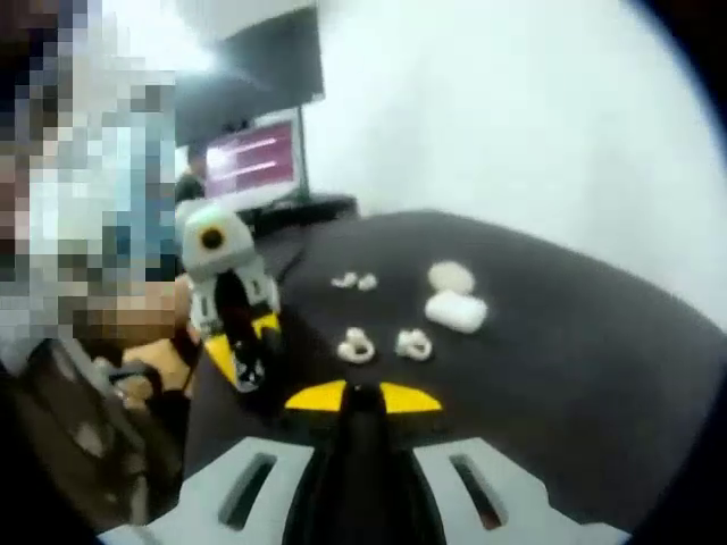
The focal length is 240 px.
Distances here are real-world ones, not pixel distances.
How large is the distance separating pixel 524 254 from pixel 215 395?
488 mm

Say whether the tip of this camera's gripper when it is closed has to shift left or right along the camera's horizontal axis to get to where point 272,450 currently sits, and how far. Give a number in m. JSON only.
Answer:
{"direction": "left", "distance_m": 0.037}

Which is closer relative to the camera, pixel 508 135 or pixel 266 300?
pixel 266 300

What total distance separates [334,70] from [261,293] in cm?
149.7

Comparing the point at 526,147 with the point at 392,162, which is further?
the point at 392,162

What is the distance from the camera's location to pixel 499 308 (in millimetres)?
234

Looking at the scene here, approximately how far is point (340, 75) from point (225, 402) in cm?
151.1

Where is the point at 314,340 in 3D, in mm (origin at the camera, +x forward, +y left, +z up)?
(216, 46, -62)

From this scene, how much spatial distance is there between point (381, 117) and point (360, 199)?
1.629 feet

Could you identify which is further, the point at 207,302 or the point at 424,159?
the point at 424,159

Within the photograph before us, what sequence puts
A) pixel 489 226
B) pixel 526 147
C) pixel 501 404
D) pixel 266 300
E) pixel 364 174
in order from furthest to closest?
pixel 364 174 → pixel 489 226 → pixel 526 147 → pixel 266 300 → pixel 501 404

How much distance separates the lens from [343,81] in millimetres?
1018

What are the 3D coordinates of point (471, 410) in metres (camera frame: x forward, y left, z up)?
(0.130, -0.072, -0.091)

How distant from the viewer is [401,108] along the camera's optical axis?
76.3cm

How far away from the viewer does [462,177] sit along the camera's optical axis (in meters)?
0.66

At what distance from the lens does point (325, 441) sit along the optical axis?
0.06m

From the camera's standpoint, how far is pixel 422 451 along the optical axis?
52 mm

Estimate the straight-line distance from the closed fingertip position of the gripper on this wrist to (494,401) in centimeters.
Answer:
8.6

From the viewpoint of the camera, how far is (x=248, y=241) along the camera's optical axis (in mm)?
220

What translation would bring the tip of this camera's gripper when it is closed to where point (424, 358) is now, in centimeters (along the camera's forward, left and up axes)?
(5.2, -3.7, -1.2)

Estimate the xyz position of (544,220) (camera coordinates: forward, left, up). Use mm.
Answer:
(455, -440, 129)

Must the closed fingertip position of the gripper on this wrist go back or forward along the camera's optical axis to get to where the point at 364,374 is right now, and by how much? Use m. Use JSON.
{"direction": "forward", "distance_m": 0.046}

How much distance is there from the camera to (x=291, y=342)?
214mm

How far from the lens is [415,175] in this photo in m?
0.85

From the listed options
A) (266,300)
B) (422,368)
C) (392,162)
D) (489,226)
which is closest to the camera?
(422,368)

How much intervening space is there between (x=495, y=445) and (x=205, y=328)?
0.771ft

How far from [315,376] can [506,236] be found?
1.637ft
